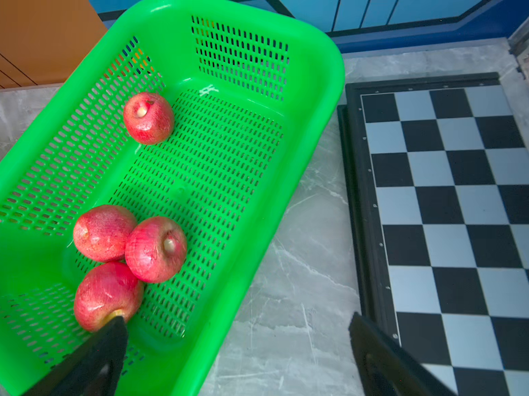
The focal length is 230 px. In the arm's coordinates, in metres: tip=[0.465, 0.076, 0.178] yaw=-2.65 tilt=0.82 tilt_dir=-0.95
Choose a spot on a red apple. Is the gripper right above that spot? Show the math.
Red apple: pixel (156, 245)
Where the gripper would land: (261, 303)
Offset right in the picture ≈ -0.094 m
Offset up in the picture ≈ 0.051 m
Picture right, in the arm's axes = (cos(yaw), sin(yaw)) = (cos(-2.65), sin(-2.65)) = (-0.882, -0.472)
Picture up, in the arm's axes = (-sin(yaw), cos(yaw)) = (0.472, -0.882)
Move = offset right · picture right + offset up · picture up = -0.094 · (-0.882, -0.472) + 0.051 · (0.472, -0.882) = (0.107, -0.001) m
Target = tip + move = (0.465, 0.076) + (0.107, -0.001) = (0.572, 0.075) m
Distance to move = √(0.107² + (-0.001)²) = 0.107 m
Lined up (within 0.02 m)? 0.107 ≥ 0.02, so no
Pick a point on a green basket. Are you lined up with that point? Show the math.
Green basket: pixel (245, 70)
Where the gripper would land: (261, 303)
Offset right in the picture ≈ -0.011 m
Offset up in the picture ≈ 0.261 m
Picture right, in the arm's axes = (cos(yaw), sin(yaw)) = (cos(-2.65), sin(-2.65)) = (-0.882, -0.472)
Picture up, in the arm's axes = (-sin(yaw), cos(yaw)) = (0.472, -0.882)
Move = offset right · picture right + offset up · picture up = -0.011 · (-0.882, -0.472) + 0.261 · (0.472, -0.882) = (0.133, -0.225) m
Target = tip + move = (0.465, 0.076) + (0.133, -0.225) = (0.598, -0.149) m
Distance to move = √(0.133² + (-0.225)²) = 0.261 m
Lined up (within 0.02 m)? 0.261 ≥ 0.02, so no
